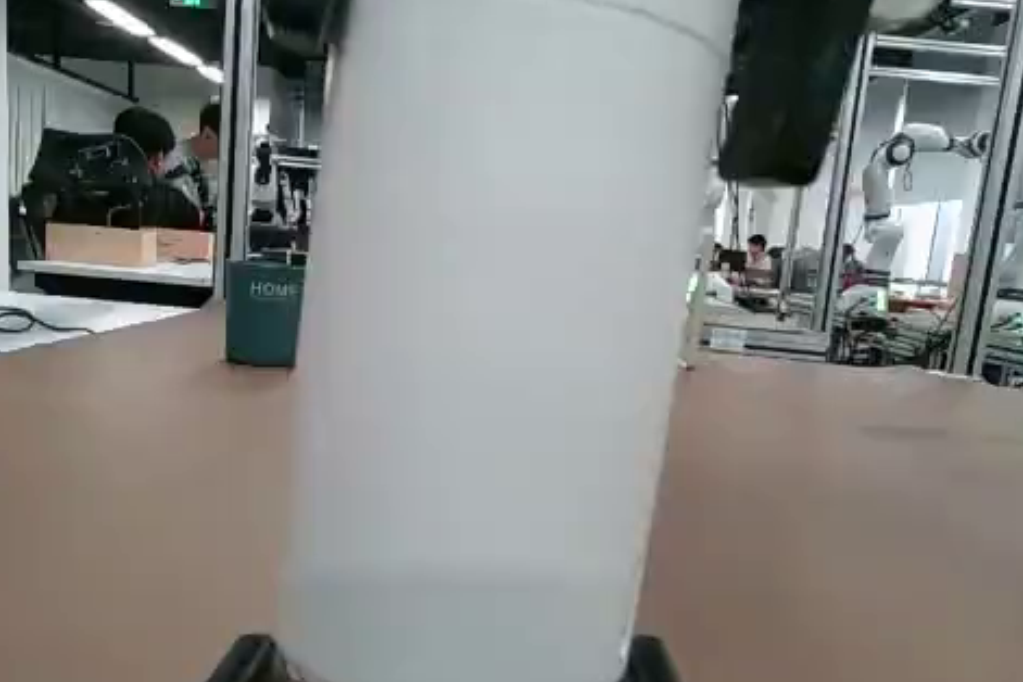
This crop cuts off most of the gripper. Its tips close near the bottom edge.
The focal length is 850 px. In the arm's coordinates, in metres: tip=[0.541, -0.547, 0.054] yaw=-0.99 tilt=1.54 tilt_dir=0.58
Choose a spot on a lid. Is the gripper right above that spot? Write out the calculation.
Lid: pixel (498, 274)
Where the gripper would land: below the picture
Offset right in the picture: about 0.003 m
Offset up in the picture: about -0.032 m (measured parallel to the ground, though from here the point appears above the landing spot)
Picture right, in the arm's axes = (cos(yaw), sin(yaw)) = (cos(-0.99), sin(-0.99)) = (0.549, -0.836)
Picture up, in the arm's axes = (-sin(yaw), cos(yaw)) = (0.836, 0.549)
Move = offset right * picture right + offset up * picture up = 0.003 * (0.549, -0.836) + (-0.032) * (0.836, 0.549) = (-0.025, -0.020) m
New position = tip + move = (0.541, -0.547) + (-0.025, -0.020) = (0.516, -0.567) m
Distance to move = sqrt((-0.025)^2 + (-0.020)^2) = 0.032 m
Lined up (within 0.02 m)? 0.032 >= 0.02, so no
